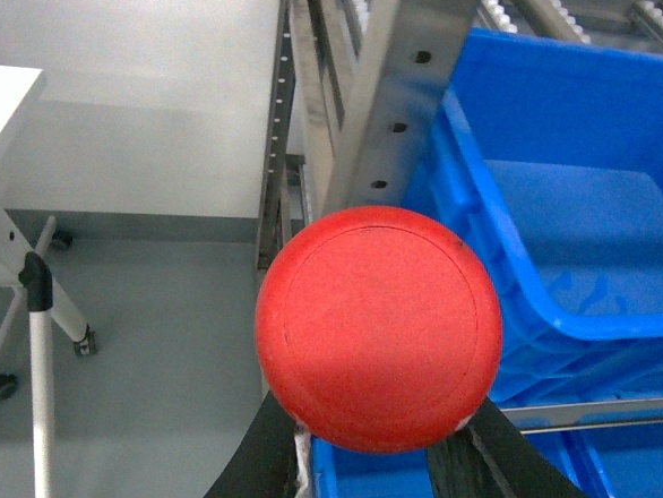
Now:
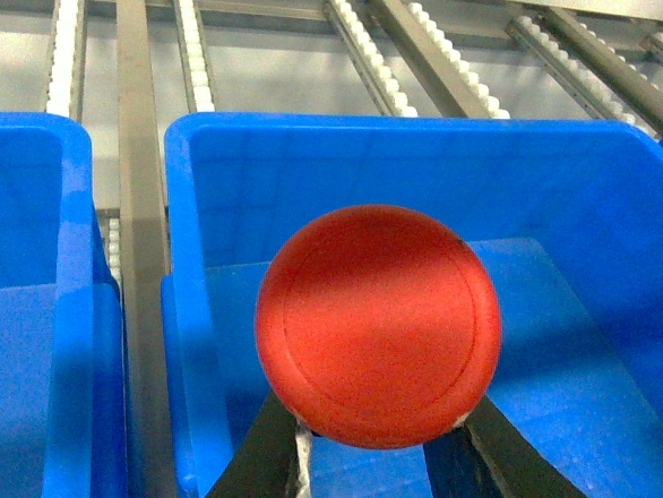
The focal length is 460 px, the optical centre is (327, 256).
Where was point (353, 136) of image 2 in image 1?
[518, 54]
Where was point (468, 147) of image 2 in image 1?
[601, 75]
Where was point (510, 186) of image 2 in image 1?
[629, 118]
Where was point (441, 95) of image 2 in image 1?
hidden
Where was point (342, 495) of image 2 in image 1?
hidden
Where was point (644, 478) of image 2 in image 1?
out of view
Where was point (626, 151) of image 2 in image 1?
out of view
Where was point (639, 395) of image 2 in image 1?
out of view
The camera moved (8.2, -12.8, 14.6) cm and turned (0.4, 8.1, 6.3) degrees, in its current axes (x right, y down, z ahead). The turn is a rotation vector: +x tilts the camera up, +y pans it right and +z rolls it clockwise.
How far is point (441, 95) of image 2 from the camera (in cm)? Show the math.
In image 1: hidden, so can't triangulate
Depth by eye ~ 74.9 cm
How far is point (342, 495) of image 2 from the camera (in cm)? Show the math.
In image 1: hidden, so can't triangulate
Depth by eye ~ 33.2 cm
